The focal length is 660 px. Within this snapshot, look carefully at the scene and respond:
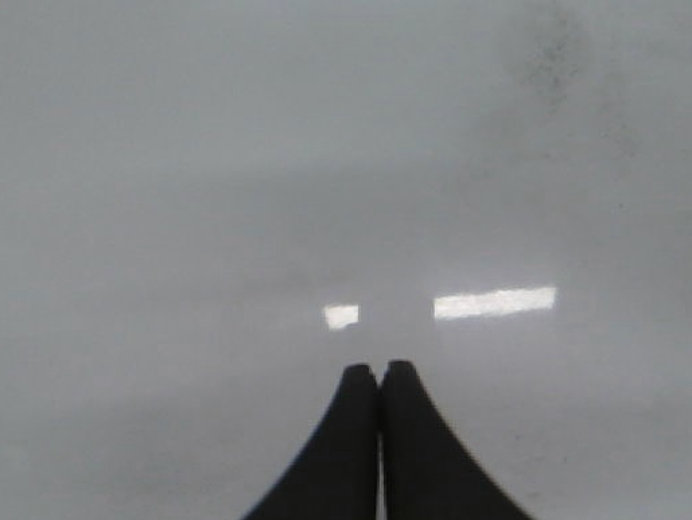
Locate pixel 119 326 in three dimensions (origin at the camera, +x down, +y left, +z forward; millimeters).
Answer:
(20, 69, 205)

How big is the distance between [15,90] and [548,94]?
0.163 m

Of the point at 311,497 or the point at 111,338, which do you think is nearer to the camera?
the point at 311,497

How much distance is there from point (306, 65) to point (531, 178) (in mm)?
77

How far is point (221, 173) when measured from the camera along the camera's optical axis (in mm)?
203

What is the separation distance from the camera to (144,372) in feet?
0.671

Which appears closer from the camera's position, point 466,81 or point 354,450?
point 354,450

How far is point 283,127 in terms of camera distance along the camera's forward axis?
0.661ft

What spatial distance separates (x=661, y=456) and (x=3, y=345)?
19.9 cm

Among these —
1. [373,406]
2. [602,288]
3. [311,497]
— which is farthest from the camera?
[602,288]

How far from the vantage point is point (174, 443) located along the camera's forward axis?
0.204m

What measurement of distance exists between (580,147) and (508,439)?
9.0cm

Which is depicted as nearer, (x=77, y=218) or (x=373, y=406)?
(x=373, y=406)

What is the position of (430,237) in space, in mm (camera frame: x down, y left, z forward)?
(-7, -25, 198)

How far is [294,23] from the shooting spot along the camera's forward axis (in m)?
0.201

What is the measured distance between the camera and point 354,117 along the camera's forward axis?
200mm

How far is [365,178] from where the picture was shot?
19.9cm

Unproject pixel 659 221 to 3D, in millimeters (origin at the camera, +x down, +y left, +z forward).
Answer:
(-11, -93, 192)

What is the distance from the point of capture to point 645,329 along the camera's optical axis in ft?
0.631

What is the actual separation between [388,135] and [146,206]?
3.04 inches

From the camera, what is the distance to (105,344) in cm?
20.6

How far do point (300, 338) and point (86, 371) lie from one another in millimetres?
65

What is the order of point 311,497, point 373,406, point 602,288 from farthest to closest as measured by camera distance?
1. point 602,288
2. point 373,406
3. point 311,497
